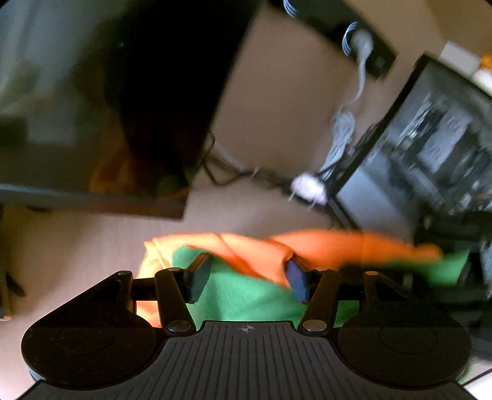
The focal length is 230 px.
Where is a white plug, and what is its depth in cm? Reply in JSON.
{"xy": [307, 185], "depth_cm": 44.3}
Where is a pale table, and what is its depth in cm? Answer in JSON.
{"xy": [77, 246], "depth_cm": 19.4}
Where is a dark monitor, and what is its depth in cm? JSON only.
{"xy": [160, 92], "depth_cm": 12.2}
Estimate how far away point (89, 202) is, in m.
0.139
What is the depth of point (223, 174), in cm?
40.3
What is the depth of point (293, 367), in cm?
4.5
